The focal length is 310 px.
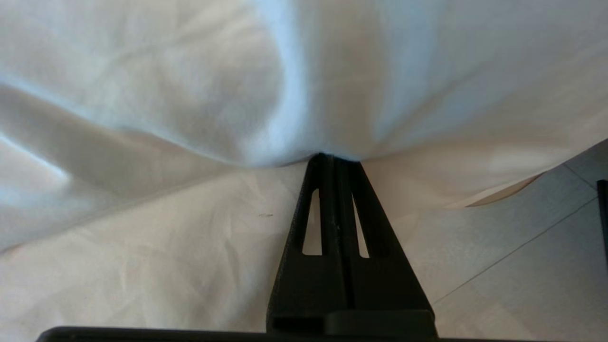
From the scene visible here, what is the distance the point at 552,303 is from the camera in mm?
505

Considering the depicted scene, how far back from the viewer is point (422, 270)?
2.050 ft

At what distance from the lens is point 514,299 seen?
1.756 ft

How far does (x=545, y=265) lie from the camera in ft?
1.674

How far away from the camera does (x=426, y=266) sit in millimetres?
620

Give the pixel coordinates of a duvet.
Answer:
(265, 94)

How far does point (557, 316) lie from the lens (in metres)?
0.502
